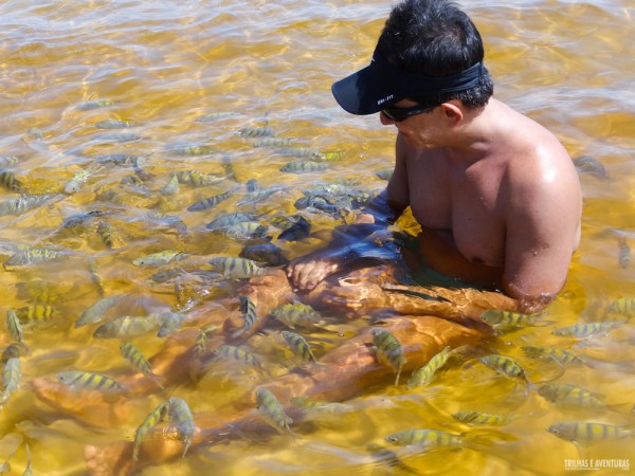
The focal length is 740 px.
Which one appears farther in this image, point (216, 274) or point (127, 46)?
point (127, 46)

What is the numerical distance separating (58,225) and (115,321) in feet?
5.68

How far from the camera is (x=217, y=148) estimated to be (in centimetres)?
740

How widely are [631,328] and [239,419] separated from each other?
245 centimetres

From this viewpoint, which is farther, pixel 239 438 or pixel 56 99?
pixel 56 99

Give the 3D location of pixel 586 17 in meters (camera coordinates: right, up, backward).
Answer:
(3.78, 3.10, -10.34)

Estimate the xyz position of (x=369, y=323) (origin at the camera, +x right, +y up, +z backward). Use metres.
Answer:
(0.32, -0.52, -4.50)

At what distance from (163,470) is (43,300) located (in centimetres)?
196

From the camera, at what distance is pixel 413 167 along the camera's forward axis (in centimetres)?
481

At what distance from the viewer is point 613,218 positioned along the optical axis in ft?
18.9

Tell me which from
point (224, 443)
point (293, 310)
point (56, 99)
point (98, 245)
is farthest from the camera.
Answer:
point (56, 99)

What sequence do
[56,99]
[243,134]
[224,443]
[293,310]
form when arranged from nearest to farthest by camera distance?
[224,443] → [293,310] → [243,134] → [56,99]

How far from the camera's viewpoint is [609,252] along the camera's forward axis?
5.32 metres

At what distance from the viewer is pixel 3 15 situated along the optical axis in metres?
11.7

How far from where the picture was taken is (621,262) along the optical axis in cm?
518

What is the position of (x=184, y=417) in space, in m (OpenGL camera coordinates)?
(-0.67, -0.91, -3.73)

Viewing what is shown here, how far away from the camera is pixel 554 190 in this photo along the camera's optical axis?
12.9 feet

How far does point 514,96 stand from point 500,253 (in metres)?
4.41

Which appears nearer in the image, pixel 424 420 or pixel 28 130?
pixel 424 420

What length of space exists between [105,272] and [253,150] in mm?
2495

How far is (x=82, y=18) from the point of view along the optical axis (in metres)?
11.4

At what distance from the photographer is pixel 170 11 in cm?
1170

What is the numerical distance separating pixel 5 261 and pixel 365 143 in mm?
3594
